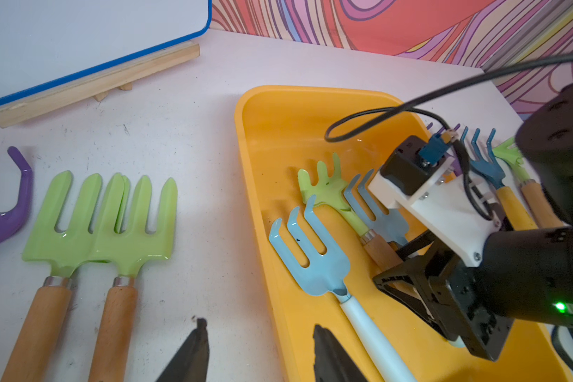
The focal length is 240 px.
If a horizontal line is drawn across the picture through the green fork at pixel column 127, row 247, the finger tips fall below it.
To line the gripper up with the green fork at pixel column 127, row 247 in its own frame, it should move 12.0cm to the left and 4.0cm down.
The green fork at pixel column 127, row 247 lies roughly 17.1cm from the fingertips.
